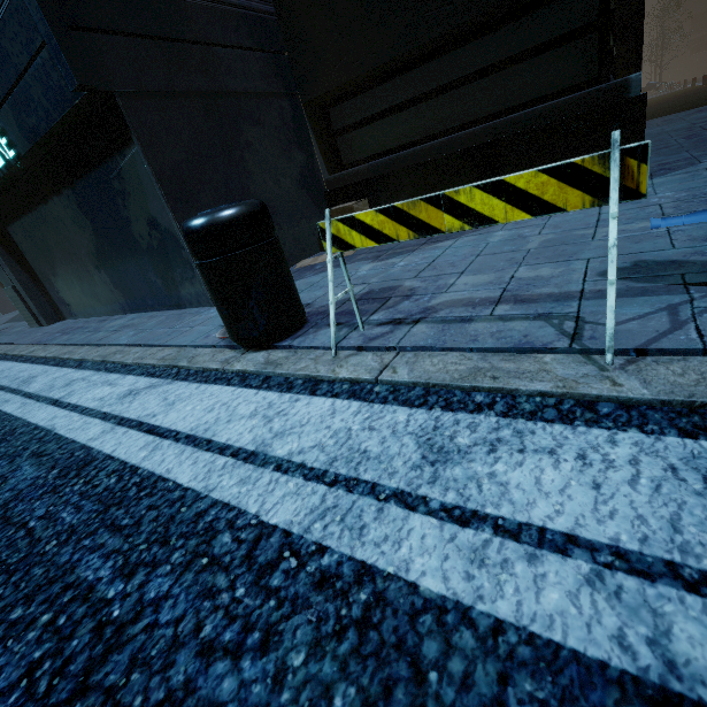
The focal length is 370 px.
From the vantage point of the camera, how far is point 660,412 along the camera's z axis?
1186 millimetres

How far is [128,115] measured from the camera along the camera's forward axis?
358 centimetres

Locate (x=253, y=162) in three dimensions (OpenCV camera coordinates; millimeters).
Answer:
(-1287, -2458, 4786)

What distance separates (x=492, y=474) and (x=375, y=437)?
47 centimetres

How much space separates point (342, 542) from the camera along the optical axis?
1.07 metres

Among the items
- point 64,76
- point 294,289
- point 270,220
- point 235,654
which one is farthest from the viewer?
point 64,76

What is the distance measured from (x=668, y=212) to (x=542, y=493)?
2.91m

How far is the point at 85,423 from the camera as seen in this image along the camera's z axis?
2408 mm

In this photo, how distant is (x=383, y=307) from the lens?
104 inches

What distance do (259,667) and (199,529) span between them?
55 cm

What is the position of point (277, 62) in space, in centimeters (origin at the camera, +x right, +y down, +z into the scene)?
(-103, -396, 508)

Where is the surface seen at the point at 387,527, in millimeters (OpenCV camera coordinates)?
(101, 507, 1066)

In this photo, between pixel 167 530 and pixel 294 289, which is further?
pixel 294 289

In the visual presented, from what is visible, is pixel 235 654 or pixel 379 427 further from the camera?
pixel 379 427

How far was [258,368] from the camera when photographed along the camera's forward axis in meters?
2.36

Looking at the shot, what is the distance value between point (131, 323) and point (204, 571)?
4640 mm

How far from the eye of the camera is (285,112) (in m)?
5.22

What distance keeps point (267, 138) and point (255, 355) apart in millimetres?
3777

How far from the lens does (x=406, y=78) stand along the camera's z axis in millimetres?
5050

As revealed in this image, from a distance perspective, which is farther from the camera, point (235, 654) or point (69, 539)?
point (69, 539)

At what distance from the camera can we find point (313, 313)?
9.85 feet

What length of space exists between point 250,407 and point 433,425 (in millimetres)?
1025

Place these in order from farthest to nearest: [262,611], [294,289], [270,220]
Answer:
[294,289], [270,220], [262,611]
